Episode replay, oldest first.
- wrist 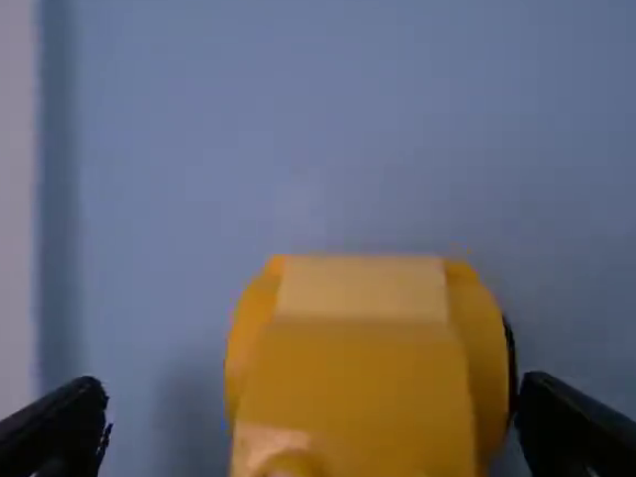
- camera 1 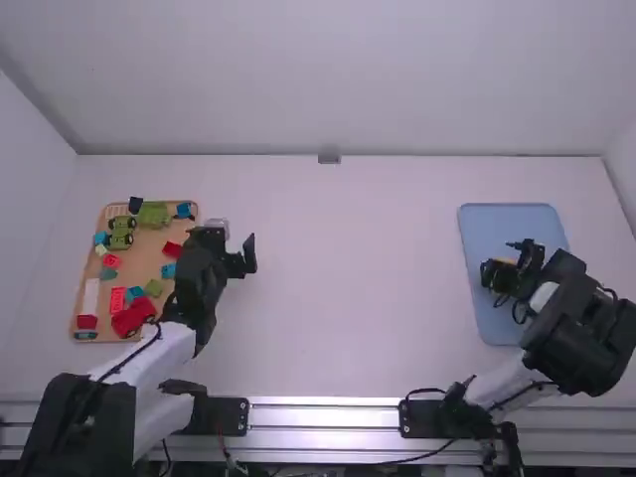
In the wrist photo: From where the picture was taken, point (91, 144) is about sixteen centimetres away.
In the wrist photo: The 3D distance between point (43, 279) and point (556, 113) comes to eighteen centimetres.
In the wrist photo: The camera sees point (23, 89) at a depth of eighteen centimetres.
